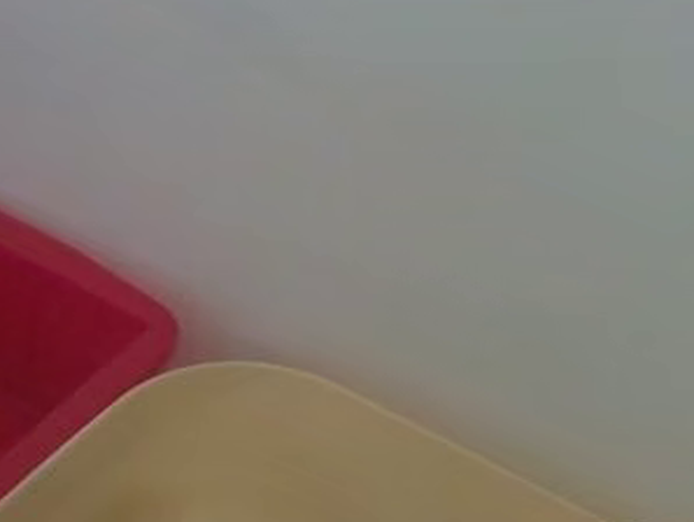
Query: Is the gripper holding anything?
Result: No gripper fingers can be clearly made out, so the photo doesn't show whether anything is being held.
Query: Find the depth of the surface at column 180, row 420.
Result: About 11.0 in
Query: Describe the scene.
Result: A red item with a raised rim and a rounded corner is partly in view at the left. Next to it, along the bottom, is a smooth tan or beige object with a rounded corner. The rest of the view is a plain, pale grey surface, and the picture is rather blurry.
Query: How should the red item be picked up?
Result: Grip it by its raised rim, taking care not to knock whatever is next to it.
Query: please estimate depth for the surface at column 473, row 208
Result: About 10.5 in
Query: Is the point at column 397, row 425 at a shallower depth than the surface at column 210, row 238? (Y/N)
Result: Y
Query: What is the direct line distance between the point at column 397, row 425 and the surface at column 210, row 238?
Result: About 3.7 in
